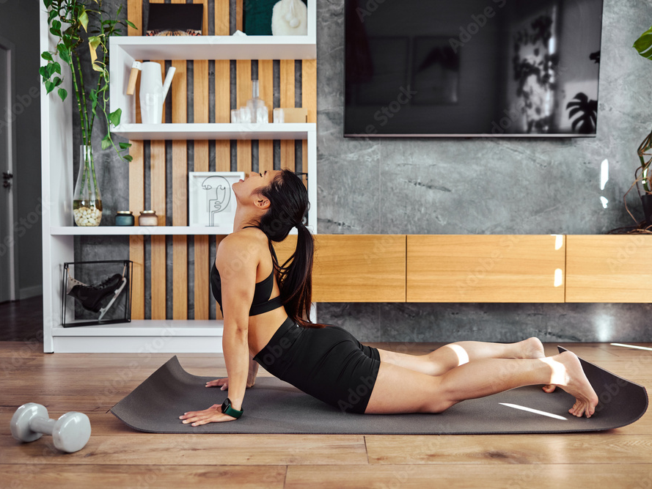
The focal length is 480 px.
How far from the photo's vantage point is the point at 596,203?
115 inches

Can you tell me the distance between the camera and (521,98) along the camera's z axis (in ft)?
9.30

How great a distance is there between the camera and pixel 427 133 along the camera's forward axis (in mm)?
2862

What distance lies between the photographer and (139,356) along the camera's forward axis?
2.48 metres

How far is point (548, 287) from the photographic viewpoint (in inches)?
98.8

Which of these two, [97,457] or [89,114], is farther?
[89,114]

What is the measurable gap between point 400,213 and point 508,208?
2.16 ft

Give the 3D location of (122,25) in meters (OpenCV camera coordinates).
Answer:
(-1.21, -1.31, 2.85)

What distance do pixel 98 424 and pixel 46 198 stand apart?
1514 mm

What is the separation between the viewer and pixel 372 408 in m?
1.56

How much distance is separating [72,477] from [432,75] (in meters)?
2.61

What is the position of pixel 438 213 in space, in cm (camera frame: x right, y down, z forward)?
(69, -19, 292)

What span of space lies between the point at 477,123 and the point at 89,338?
2520 mm

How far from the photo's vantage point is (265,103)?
287 centimetres

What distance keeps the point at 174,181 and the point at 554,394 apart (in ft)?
7.49

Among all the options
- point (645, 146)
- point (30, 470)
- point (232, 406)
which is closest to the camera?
point (30, 470)

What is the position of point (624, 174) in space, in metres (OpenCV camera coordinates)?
(1.82, -0.42, 2.92)

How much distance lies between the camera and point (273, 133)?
265 centimetres

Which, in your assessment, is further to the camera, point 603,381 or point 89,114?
point 89,114

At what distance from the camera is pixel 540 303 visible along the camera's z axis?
9.24ft

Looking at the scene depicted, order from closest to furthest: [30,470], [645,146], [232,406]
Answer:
1. [30,470]
2. [232,406]
3. [645,146]

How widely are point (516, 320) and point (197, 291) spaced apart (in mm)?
1948

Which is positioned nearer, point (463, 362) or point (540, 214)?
point (463, 362)
